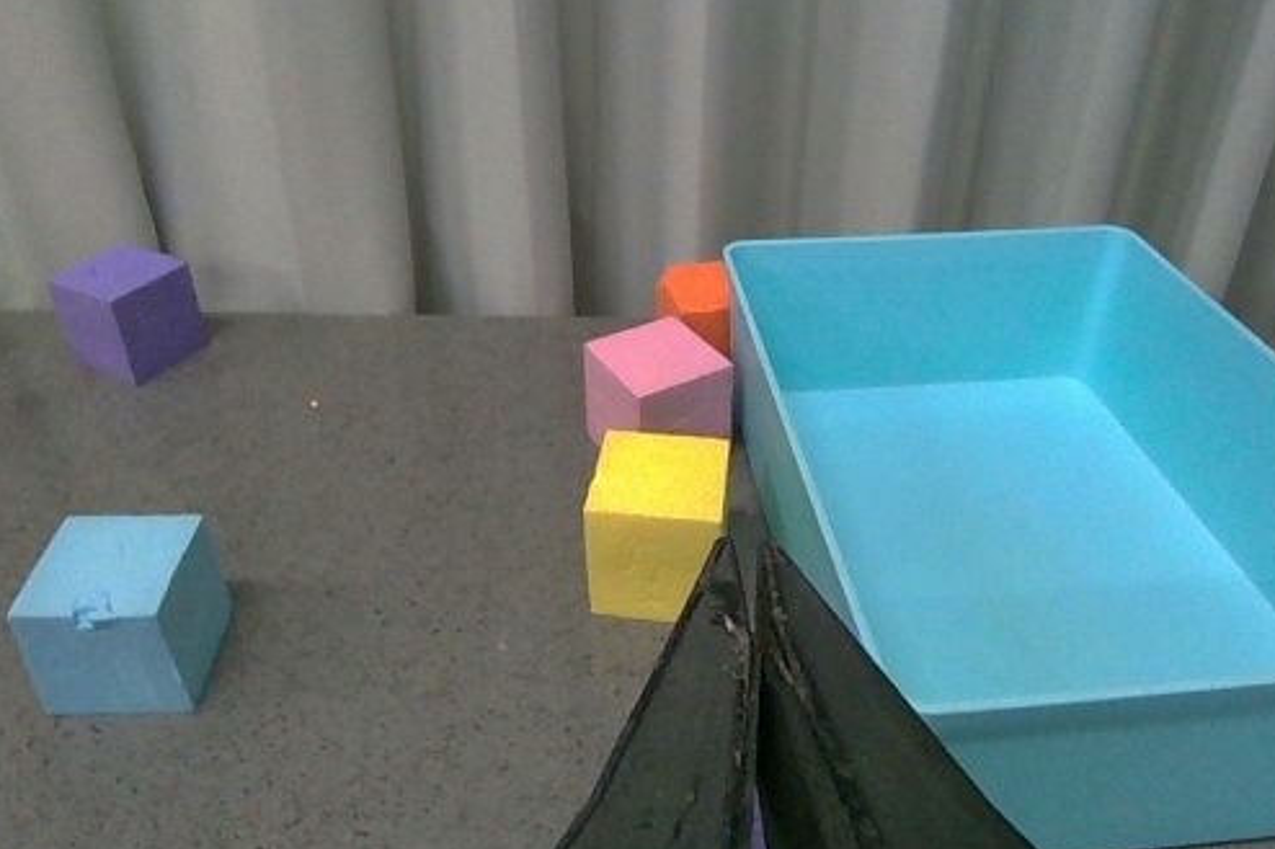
Quick check: width of the cube @ column 120, row 618 in meters? Number only.

0.087

How far is the cube @ column 120, row 618 from where the picture was taken in meters? Number only.

0.393

